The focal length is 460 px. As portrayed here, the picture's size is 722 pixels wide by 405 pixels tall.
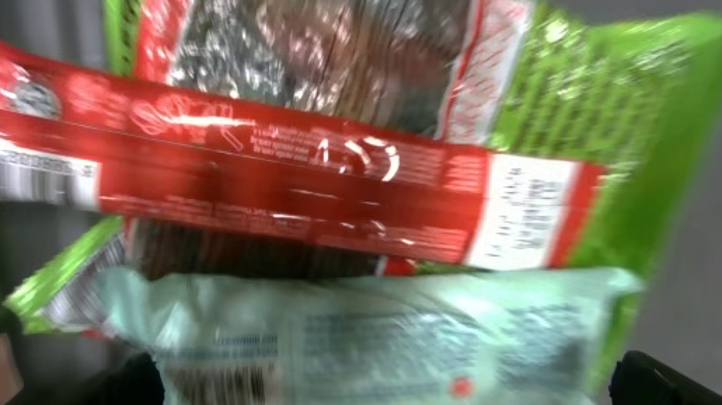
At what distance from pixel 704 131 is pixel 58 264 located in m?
0.17

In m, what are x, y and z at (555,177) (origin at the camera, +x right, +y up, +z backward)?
(0.050, 0.006, -0.114)

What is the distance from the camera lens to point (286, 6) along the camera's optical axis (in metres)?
0.10

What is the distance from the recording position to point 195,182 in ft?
0.32

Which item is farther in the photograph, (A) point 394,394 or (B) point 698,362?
(B) point 698,362

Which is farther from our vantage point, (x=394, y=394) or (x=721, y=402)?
(x=394, y=394)

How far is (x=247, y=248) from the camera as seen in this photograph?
4.42 inches

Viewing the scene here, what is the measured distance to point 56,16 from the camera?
12.9 cm

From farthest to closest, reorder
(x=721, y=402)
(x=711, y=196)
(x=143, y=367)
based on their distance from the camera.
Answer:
(x=711, y=196) > (x=143, y=367) > (x=721, y=402)

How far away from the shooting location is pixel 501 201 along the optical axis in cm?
11.1

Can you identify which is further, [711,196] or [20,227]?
[711,196]

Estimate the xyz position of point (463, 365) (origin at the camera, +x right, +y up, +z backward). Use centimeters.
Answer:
(2.5, -4.0, -10.8)

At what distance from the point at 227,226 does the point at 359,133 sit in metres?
0.04

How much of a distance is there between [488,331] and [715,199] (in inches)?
4.38

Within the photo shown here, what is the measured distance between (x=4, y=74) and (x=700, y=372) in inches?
9.12

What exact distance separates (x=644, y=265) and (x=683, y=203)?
5.5 centimetres

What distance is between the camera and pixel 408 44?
11.3 centimetres

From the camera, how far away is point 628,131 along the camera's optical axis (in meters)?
0.11

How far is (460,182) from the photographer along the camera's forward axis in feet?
0.35

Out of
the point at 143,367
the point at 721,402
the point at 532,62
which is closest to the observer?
the point at 721,402

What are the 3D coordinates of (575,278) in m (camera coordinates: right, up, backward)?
(0.055, -0.019, -0.113)

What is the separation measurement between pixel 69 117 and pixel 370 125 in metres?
0.06

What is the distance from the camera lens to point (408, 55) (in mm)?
114
